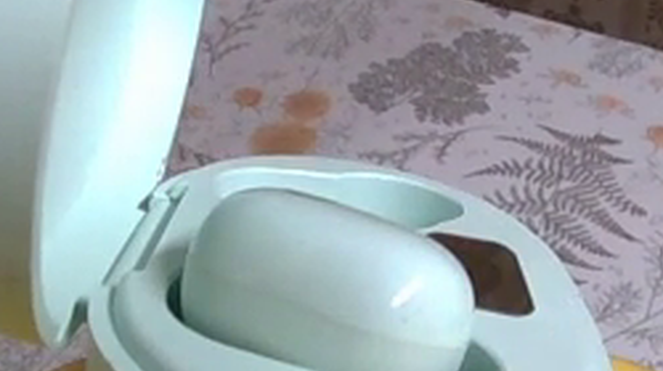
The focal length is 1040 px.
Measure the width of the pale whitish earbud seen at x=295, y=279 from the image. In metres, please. 0.011 metres
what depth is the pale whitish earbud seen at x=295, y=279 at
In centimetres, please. 6.6 centimetres
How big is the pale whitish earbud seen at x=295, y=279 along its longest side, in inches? 0.8 inches
